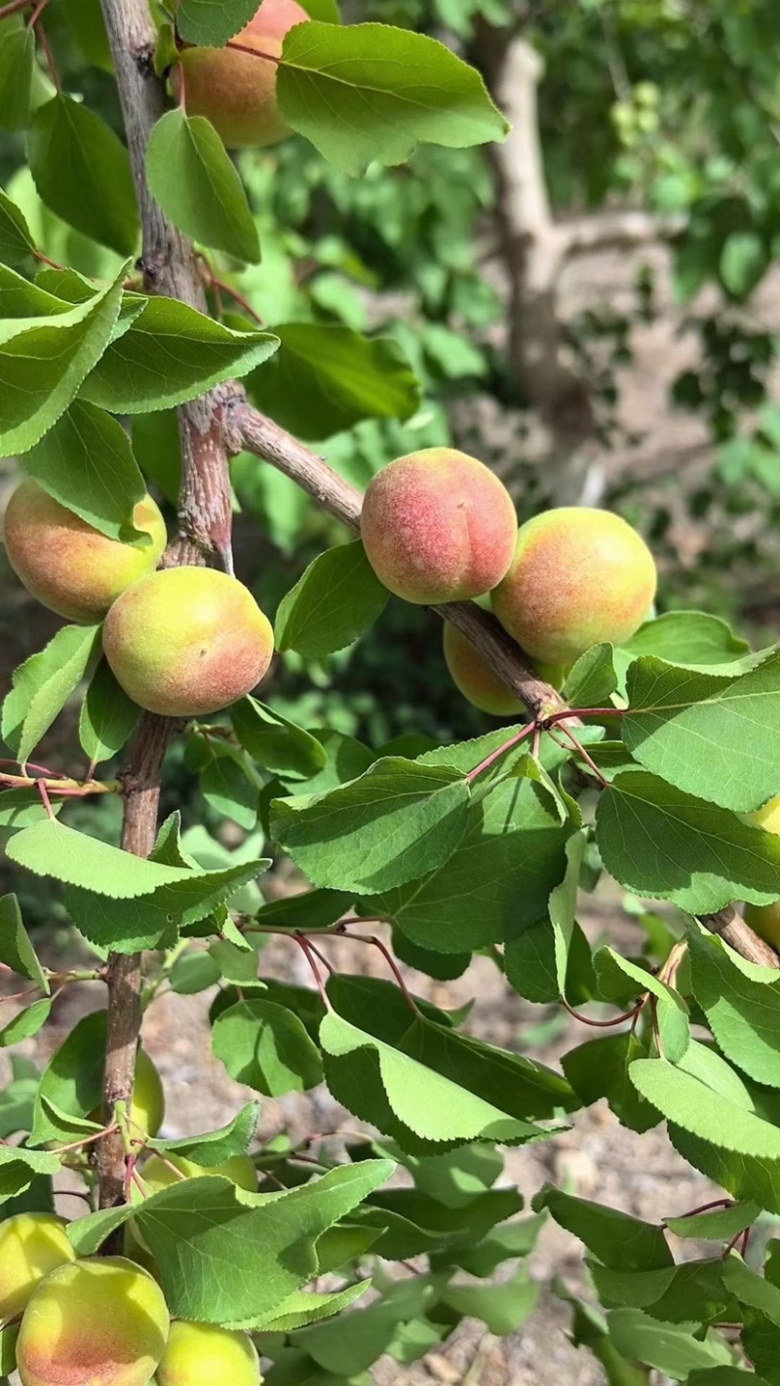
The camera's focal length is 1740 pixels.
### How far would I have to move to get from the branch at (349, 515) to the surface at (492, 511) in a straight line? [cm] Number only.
4.2

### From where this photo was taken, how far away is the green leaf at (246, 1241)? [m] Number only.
0.413

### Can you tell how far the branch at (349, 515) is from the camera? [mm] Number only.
477

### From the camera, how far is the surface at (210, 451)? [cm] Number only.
47.4

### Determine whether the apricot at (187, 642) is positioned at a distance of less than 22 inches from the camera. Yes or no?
yes

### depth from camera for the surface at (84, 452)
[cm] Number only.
44.1

